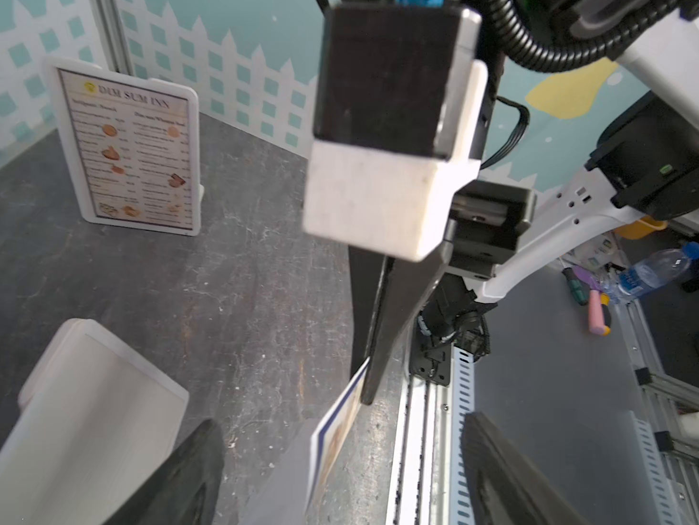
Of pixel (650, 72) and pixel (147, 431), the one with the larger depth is pixel (147, 431).
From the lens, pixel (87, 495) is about 9.5 inches away.
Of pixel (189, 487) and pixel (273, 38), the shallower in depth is pixel (189, 487).
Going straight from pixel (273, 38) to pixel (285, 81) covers 2.9 inches.
